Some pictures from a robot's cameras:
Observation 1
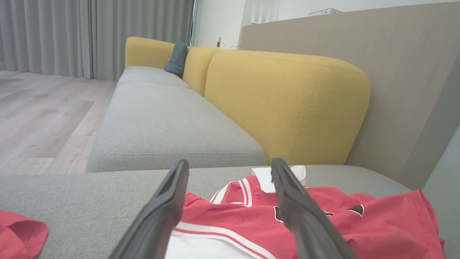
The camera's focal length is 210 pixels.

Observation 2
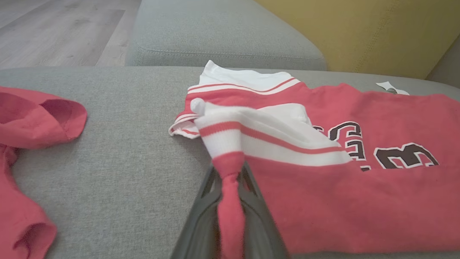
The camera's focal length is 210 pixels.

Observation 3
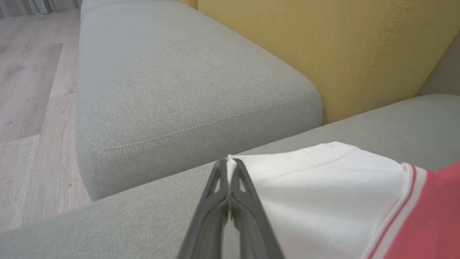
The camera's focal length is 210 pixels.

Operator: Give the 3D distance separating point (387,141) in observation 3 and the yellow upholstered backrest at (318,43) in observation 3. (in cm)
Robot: 34.3
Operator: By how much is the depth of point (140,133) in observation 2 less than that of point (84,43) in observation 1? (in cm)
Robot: 278.9
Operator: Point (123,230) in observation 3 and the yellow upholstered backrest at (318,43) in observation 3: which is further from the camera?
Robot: yellow upholstered backrest at (318,43) in observation 3
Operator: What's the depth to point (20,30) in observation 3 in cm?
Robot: 192.2
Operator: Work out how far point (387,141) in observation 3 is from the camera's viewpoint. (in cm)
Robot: 31.3
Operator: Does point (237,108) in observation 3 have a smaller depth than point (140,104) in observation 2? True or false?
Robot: False
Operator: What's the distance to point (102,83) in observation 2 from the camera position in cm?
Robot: 27.8
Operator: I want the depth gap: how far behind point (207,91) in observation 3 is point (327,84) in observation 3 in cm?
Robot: 12.2
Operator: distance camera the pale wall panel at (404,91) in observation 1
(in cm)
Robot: 69.7
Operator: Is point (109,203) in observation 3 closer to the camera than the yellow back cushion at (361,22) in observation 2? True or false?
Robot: True
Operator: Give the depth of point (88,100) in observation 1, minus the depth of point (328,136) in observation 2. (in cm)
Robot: 184.1
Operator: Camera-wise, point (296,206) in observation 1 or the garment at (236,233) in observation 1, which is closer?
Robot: point (296,206) in observation 1
